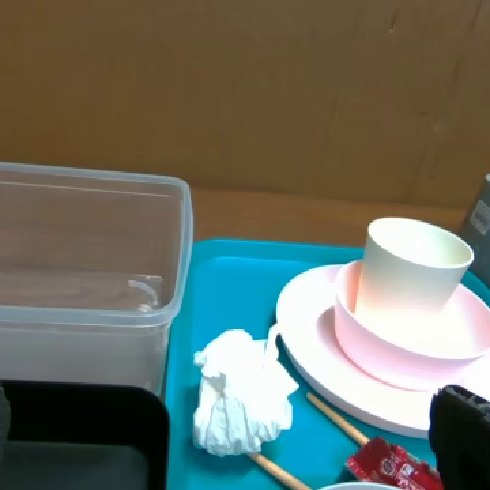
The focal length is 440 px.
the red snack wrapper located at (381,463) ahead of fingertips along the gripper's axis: 0.091 meters
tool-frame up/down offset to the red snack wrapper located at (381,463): Down by 0.138 meters
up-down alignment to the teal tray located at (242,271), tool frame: Down by 0.145 meters
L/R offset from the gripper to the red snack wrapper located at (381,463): Right by 0.087 meters
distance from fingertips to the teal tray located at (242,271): 0.347 meters
